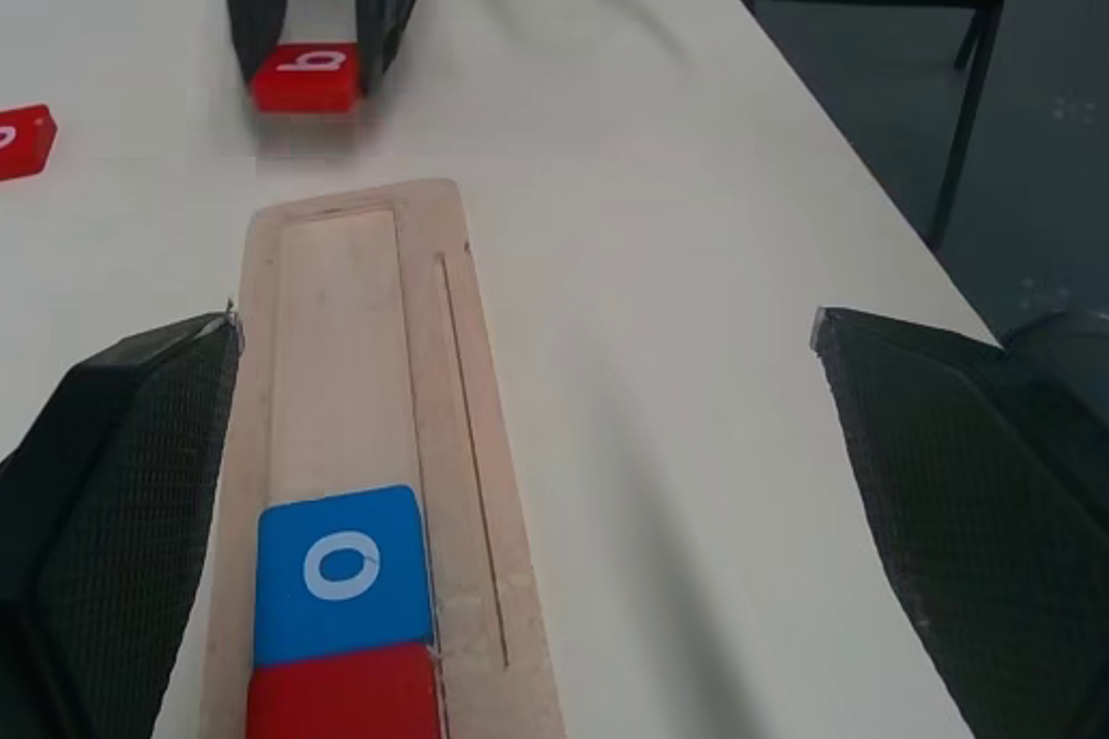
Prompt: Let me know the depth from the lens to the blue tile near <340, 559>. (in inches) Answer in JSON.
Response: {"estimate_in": 6.1}

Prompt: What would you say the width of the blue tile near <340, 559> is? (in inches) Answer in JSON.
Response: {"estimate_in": 1.2}

